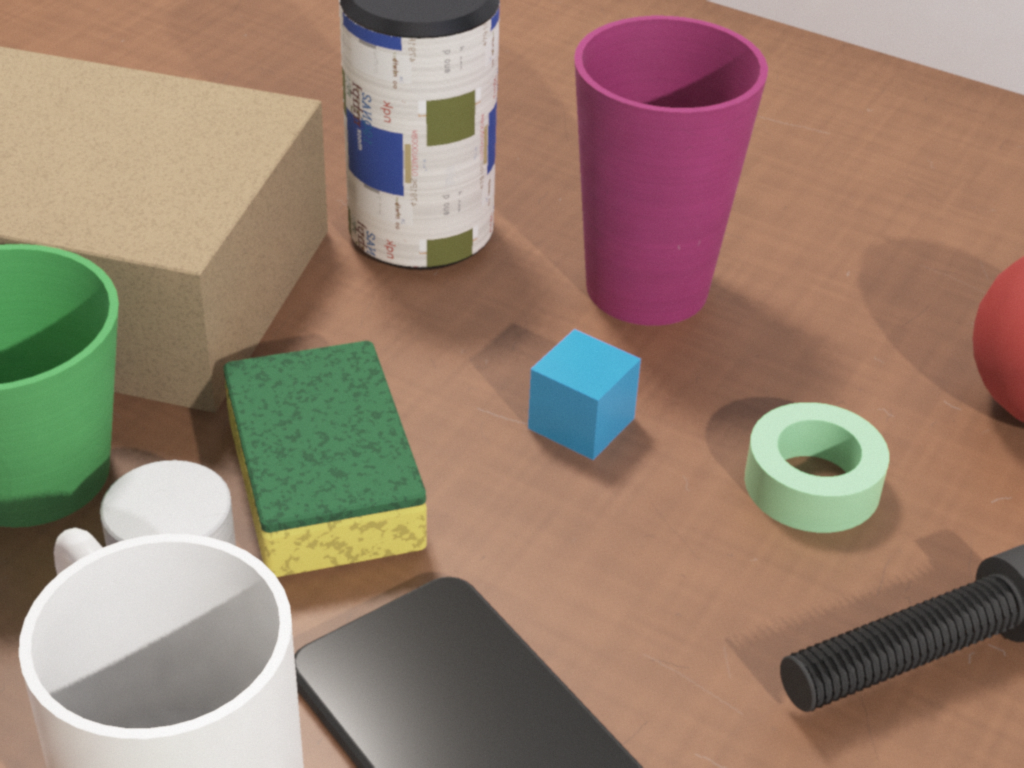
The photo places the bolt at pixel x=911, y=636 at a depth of 54.1 cm.
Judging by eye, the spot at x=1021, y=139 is 82.6 cm from the camera.
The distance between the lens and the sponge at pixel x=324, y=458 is 58.8 cm.
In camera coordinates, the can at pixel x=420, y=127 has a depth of 67.3 cm.
